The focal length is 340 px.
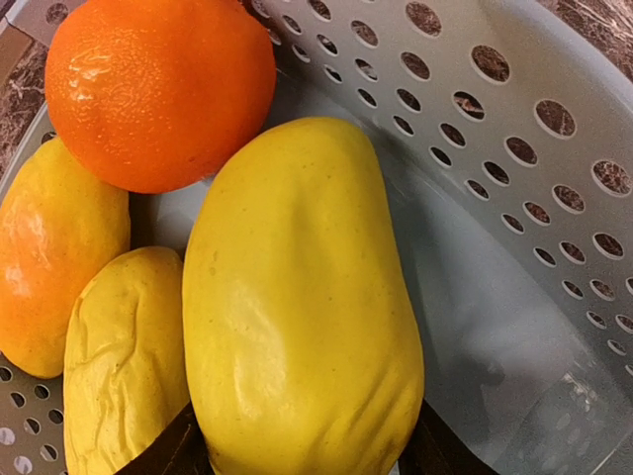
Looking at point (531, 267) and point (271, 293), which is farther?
point (531, 267)

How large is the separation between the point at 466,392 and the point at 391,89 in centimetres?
10.4

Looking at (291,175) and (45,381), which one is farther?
(45,381)

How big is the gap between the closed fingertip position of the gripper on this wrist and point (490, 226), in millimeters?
83

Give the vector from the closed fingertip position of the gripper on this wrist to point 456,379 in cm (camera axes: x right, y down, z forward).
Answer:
(5.3, -0.2, 1.2)

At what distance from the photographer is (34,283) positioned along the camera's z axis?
0.094m

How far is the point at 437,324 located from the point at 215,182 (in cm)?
8.5

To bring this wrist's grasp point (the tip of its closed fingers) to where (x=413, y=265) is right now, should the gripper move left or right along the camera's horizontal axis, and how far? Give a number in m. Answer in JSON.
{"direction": "right", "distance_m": 0.036}

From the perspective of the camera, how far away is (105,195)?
104 mm

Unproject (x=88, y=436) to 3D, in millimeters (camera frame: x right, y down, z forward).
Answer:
(-70, 64, 80)

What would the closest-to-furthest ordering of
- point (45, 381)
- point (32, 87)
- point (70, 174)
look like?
point (70, 174) < point (45, 381) < point (32, 87)

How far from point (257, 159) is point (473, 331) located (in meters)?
0.091

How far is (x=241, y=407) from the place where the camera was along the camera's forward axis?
0.205 ft

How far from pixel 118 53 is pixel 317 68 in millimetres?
66

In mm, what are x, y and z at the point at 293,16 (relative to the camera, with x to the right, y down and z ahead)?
(-4, -64, 83)

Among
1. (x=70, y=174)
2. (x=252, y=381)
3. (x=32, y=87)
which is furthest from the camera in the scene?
(x=32, y=87)

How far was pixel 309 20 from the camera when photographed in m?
0.080

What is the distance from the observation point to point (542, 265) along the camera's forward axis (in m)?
0.090

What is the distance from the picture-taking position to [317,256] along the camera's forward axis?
0.069m

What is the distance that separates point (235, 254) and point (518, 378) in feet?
0.357

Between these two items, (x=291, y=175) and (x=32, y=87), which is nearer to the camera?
(x=291, y=175)

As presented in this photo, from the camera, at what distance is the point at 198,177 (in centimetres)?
9.6

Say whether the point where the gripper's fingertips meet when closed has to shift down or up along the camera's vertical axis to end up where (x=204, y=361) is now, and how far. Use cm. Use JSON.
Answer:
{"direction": "up", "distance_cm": 2.5}

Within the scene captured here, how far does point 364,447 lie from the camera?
6.4cm

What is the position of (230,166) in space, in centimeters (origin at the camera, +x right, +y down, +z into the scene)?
(-1.9, -1.8, 8.0)

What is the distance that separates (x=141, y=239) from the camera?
0.444 feet

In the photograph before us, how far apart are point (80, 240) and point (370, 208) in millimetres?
96
